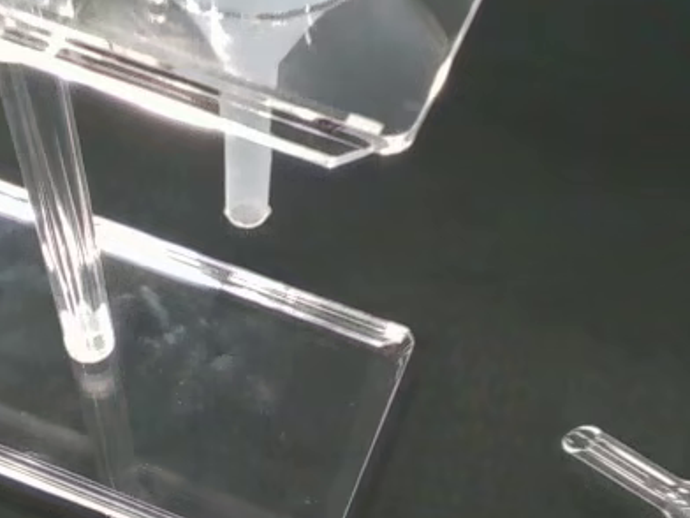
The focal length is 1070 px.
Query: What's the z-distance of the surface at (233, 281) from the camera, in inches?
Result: Approx. 15.0 inches
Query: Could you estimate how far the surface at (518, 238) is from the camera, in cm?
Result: Approx. 40.6 centimeters
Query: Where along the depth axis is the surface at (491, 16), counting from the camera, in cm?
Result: Approx. 47.5 centimeters
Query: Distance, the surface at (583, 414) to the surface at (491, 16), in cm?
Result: Approx. 19.3 centimeters
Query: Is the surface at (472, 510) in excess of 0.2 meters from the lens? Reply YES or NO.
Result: YES
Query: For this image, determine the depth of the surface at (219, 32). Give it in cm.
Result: Approx. 18.6 centimeters
